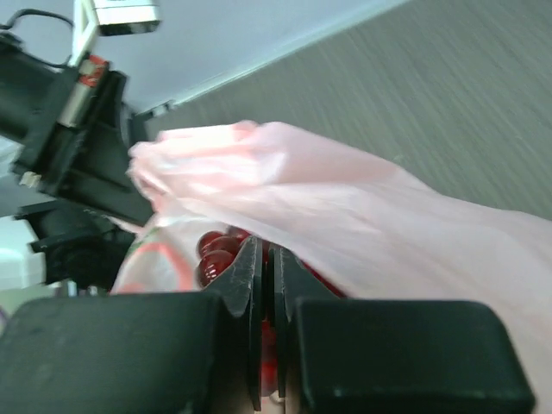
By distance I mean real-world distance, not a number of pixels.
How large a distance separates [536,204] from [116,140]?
43.7 cm

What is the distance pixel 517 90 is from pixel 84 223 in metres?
0.56

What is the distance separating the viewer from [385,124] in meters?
0.46

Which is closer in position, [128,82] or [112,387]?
[112,387]

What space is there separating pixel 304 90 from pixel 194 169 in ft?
1.11

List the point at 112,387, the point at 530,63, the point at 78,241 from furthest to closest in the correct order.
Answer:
the point at 530,63 > the point at 78,241 > the point at 112,387

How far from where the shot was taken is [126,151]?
0.831 ft

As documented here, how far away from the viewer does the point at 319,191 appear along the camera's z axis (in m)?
0.23

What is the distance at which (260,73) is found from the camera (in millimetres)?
552

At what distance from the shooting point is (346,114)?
1.587 feet

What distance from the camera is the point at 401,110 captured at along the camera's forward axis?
0.46 metres

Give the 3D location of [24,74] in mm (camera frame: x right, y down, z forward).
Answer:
(-159, -83, 210)

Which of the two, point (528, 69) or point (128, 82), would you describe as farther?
point (128, 82)

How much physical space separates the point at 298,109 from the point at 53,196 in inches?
14.25

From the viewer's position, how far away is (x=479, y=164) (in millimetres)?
412

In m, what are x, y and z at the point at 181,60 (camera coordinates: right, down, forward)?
(-0.162, -0.247, 0.568)

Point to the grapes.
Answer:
(211, 254)

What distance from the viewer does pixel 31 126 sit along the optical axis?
0.21 meters
